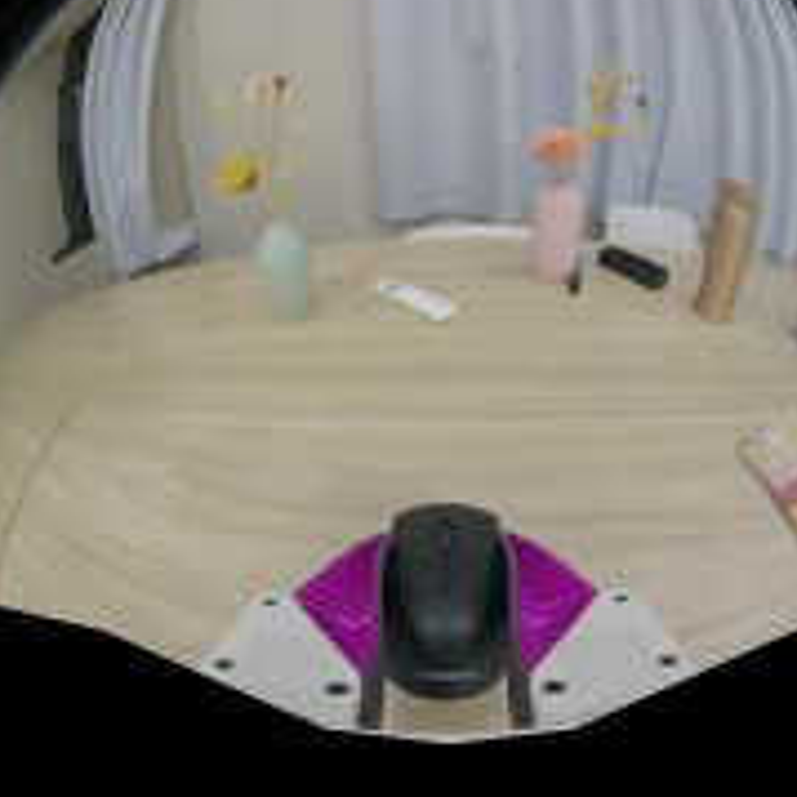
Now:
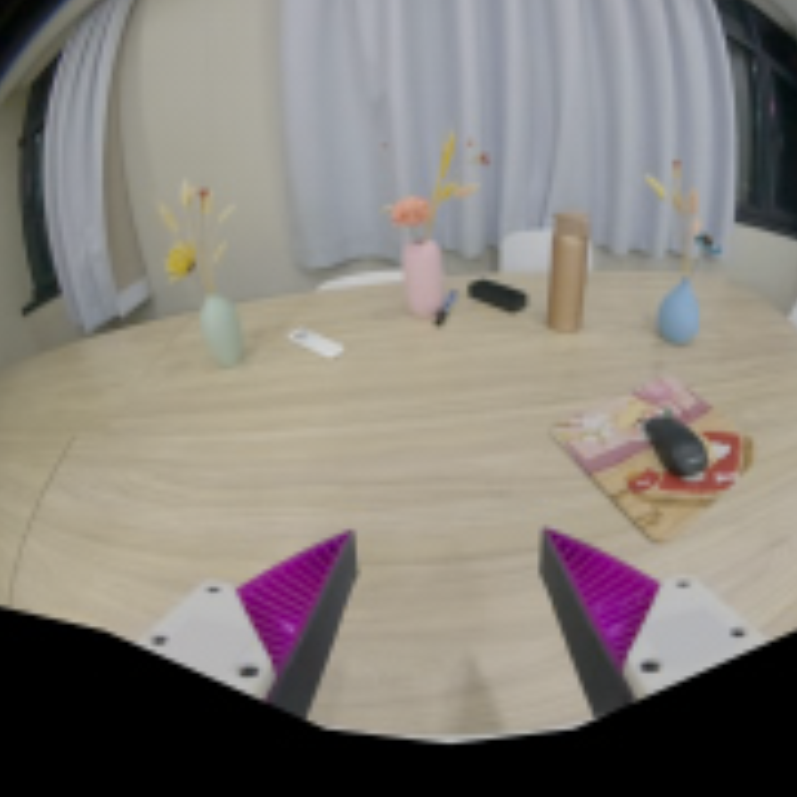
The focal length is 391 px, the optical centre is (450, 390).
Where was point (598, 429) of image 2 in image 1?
[780, 451]
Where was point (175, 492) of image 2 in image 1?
[203, 499]
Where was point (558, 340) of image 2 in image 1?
[711, 331]
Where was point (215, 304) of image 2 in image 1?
[281, 236]
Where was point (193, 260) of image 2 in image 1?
[255, 173]
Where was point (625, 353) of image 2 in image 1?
[778, 358]
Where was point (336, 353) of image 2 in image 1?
[445, 314]
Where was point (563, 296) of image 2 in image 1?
[721, 279]
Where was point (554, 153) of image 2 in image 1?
[665, 127]
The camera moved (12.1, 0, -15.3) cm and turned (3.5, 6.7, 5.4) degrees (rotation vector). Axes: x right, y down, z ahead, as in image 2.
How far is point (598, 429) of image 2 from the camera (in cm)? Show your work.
In image 1: (780, 451)
Lens distortion: too large to triangulate
Depth by eye ≈ 47.1 cm
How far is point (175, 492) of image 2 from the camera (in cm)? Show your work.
In image 1: (203, 499)
Lens distortion: too large to triangulate
Depth by eye ≈ 39.5 cm
